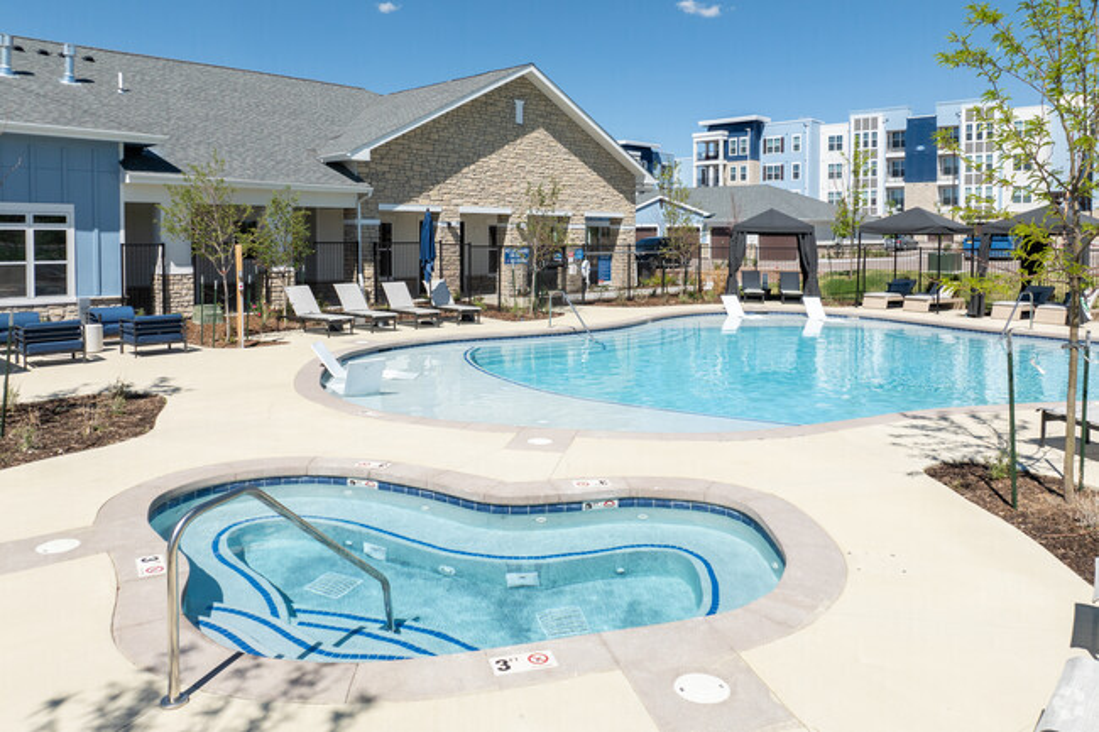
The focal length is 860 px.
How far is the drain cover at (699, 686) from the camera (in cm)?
432.8
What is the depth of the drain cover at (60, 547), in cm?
622.9
